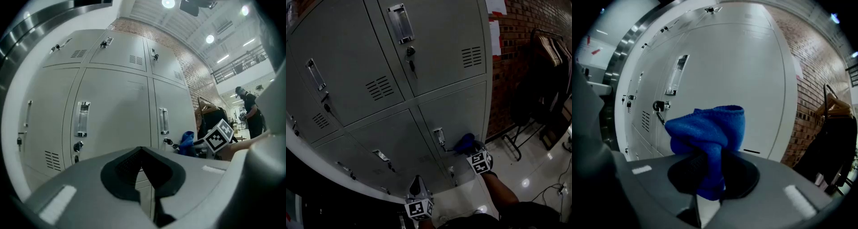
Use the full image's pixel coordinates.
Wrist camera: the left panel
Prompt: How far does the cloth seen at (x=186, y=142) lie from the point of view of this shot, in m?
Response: 0.260

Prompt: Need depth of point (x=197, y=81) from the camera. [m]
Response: 2.080

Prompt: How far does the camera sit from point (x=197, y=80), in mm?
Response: 2103

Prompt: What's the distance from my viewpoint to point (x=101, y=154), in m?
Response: 0.170

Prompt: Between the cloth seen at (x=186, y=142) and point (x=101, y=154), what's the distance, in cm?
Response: 32.3

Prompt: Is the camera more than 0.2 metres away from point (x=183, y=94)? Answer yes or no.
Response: Yes.

